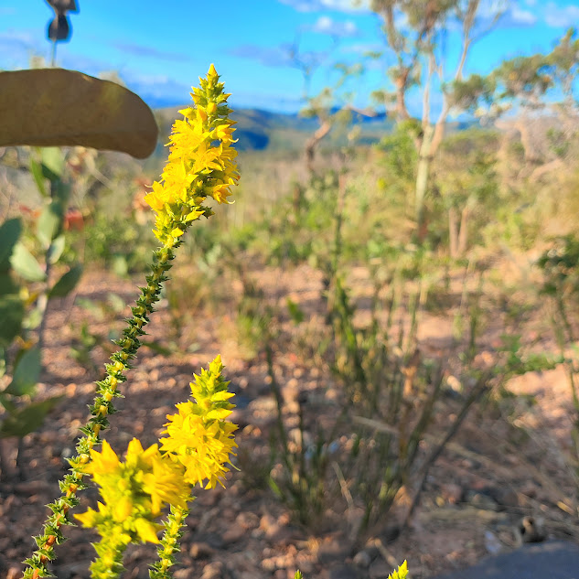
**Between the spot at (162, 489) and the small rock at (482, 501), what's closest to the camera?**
The spot at (162, 489)

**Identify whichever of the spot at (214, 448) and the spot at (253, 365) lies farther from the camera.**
The spot at (253, 365)

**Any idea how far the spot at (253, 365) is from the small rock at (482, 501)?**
58.2 cm

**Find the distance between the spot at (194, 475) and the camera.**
43.0 cm

